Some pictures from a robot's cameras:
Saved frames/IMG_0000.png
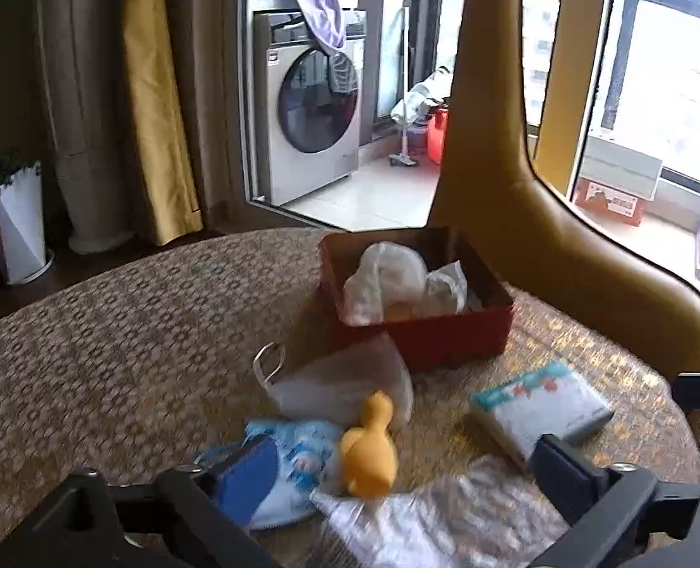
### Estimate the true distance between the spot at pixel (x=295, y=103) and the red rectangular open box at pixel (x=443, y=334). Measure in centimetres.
159.0 cm

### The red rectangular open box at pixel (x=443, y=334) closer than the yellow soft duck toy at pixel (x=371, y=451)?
no

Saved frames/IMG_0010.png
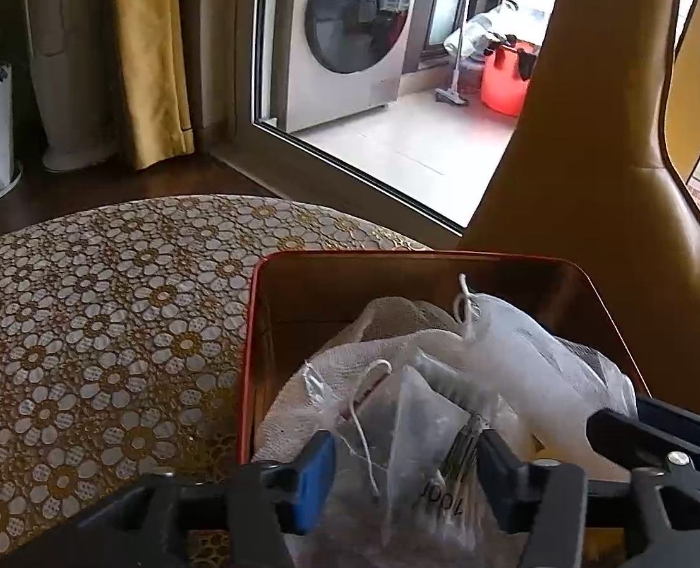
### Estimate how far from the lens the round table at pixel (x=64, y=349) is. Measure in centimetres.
25.5 cm

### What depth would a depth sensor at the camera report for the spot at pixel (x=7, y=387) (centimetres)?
23.1 cm

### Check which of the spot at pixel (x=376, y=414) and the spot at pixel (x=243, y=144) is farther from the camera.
the spot at pixel (x=243, y=144)

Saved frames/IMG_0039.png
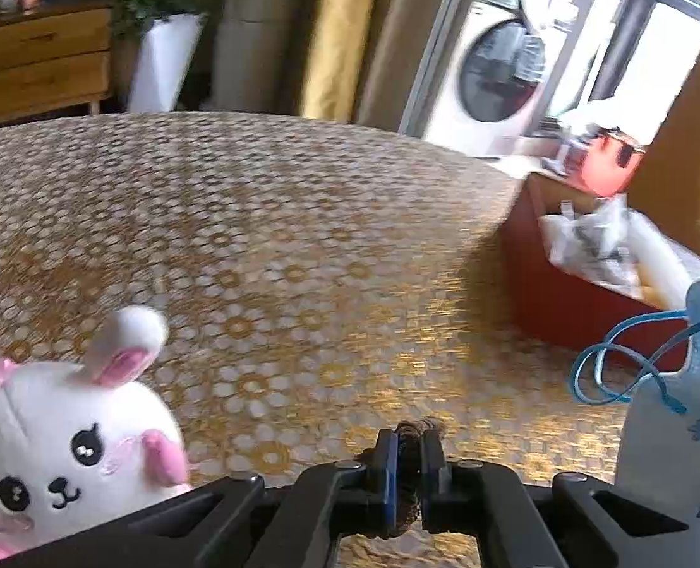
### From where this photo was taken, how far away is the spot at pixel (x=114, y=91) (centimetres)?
142.1 cm

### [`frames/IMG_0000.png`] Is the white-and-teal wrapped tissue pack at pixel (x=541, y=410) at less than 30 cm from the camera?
no

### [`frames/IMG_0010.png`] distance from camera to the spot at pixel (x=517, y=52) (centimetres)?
178.4 cm

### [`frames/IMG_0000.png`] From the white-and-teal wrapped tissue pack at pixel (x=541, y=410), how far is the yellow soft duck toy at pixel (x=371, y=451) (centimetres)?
16.2 cm

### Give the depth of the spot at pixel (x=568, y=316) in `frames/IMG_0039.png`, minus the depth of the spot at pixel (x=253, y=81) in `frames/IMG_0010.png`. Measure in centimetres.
-92.5 cm

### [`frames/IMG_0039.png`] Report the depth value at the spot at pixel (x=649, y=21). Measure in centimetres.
192.0 cm

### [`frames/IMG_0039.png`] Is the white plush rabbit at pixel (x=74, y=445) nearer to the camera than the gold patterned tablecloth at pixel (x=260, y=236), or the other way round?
the white plush rabbit

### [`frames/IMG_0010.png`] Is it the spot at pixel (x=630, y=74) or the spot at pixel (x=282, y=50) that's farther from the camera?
the spot at pixel (x=282, y=50)

